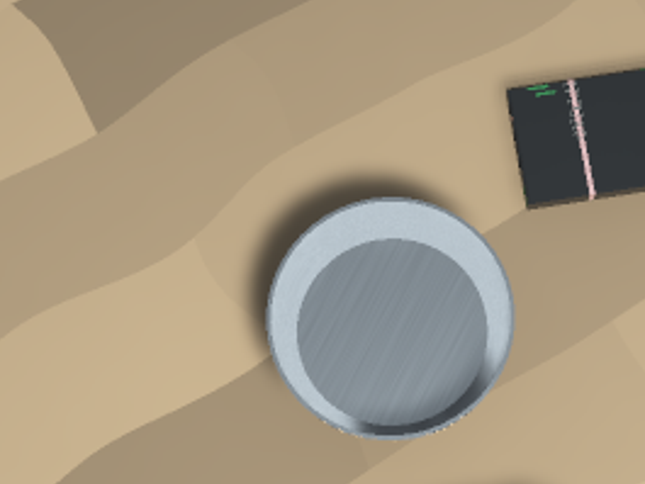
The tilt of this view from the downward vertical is 15°.
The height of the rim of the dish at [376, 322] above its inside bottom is 0.7 inches.
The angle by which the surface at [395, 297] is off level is 0°.
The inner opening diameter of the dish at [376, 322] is 2.6 inches.
